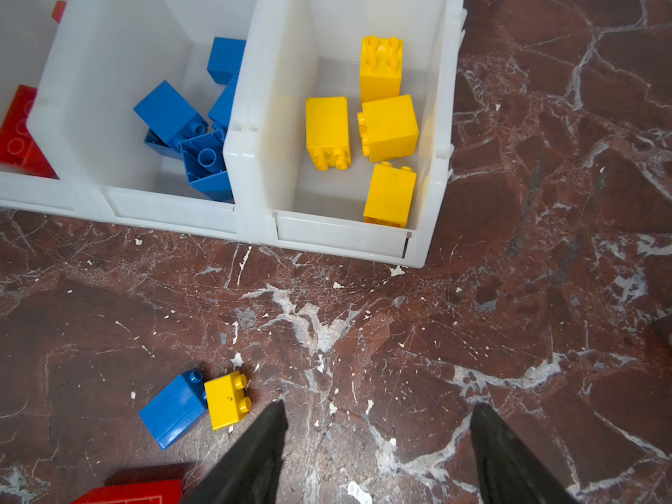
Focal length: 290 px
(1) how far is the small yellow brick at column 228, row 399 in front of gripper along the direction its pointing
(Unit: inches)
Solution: 3.1
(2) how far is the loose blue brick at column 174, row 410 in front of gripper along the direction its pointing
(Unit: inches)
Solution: 2.9
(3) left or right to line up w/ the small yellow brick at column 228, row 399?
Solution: left
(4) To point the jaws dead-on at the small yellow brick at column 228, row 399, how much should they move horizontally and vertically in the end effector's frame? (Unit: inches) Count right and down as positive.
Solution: [-4.1, 3.6]
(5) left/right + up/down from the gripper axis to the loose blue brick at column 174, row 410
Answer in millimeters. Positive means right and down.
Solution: [-142, 98]
